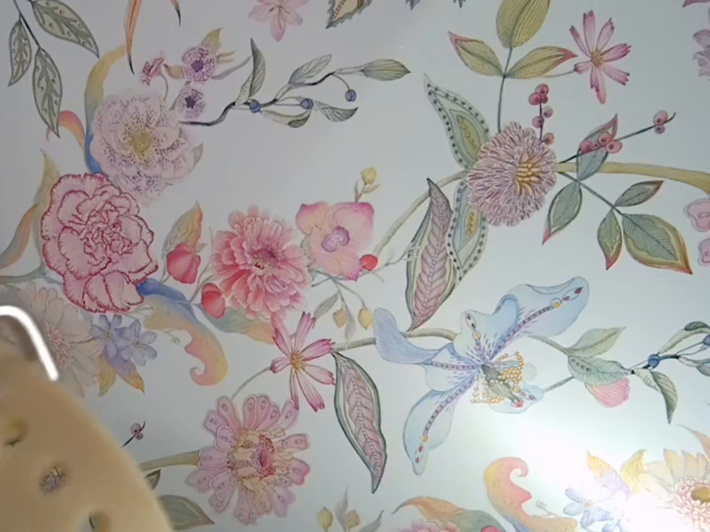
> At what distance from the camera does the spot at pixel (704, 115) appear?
About 794 millimetres.
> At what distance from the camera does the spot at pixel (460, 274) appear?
About 748 millimetres.
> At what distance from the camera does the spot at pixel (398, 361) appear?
About 738 millimetres.
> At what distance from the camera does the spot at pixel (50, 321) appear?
About 636 millimetres.
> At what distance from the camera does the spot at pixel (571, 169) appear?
About 768 millimetres.
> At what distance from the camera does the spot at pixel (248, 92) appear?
About 682 millimetres.
